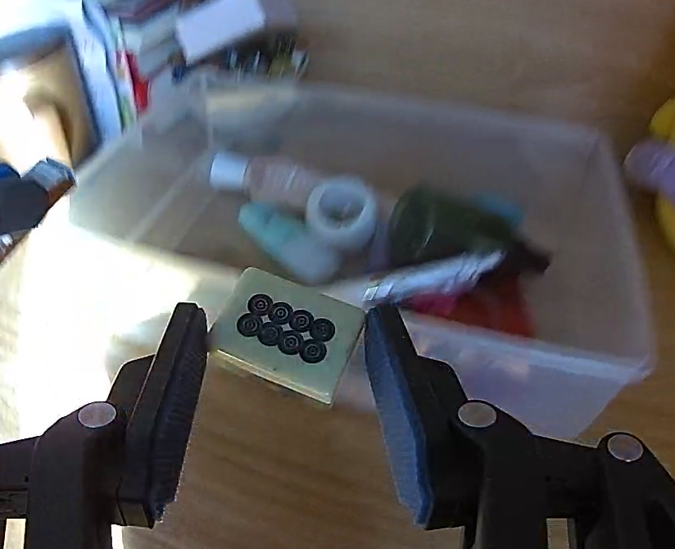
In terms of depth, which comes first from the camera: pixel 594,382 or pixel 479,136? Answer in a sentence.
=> Of pixel 594,382 and pixel 479,136, the lower depth value goes to pixel 594,382.
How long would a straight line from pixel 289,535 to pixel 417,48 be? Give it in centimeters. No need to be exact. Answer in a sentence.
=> The straight-line distance between pixel 289,535 and pixel 417,48 is 34 centimetres.
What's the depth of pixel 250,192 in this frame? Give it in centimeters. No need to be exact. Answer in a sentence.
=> The range from the camera to pixel 250,192 is 32 centimetres.
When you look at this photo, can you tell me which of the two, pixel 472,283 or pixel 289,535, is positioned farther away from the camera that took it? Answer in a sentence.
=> Ranking pixel 472,283 and pixel 289,535 by depth, the farther comes out as pixel 472,283.
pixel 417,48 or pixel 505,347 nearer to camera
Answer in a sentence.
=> Between pixel 505,347 and pixel 417,48, the nearer to the camera turns out to be pixel 505,347.
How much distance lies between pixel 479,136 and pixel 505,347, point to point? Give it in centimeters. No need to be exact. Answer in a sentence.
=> In the real scene, pixel 479,136 and pixel 505,347 are separated by 16 centimetres, point to point.
